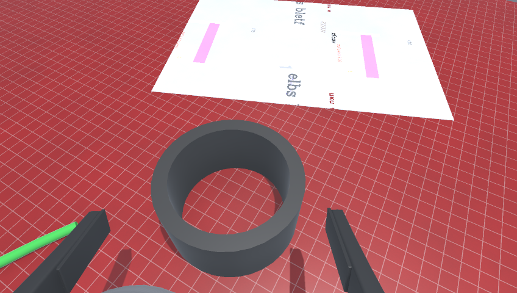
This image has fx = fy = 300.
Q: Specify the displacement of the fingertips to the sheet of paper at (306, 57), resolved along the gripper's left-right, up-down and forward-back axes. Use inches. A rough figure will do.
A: right by 3, up by 2, forward by 9
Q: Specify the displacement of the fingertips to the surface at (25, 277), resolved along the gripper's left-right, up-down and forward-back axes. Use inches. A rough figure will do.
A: left by 5, down by 3, forward by 1
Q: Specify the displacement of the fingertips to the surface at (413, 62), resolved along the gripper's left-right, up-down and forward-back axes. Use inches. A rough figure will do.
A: right by 8, up by 1, forward by 9
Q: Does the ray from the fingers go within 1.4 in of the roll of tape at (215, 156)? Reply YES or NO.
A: YES
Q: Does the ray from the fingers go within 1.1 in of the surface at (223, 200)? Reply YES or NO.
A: NO
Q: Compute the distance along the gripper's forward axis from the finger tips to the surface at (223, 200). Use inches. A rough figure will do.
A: 3
